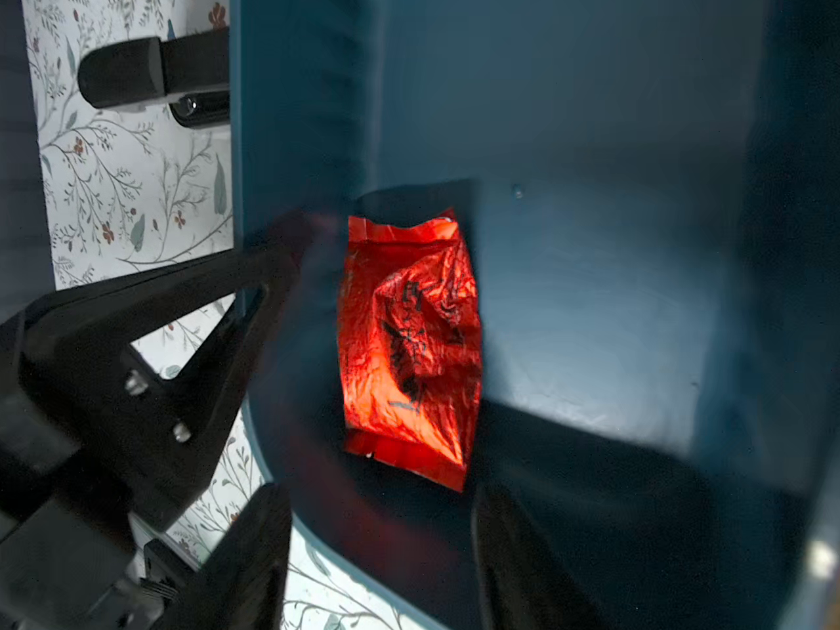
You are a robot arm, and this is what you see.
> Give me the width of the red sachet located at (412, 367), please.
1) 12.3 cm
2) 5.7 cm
2
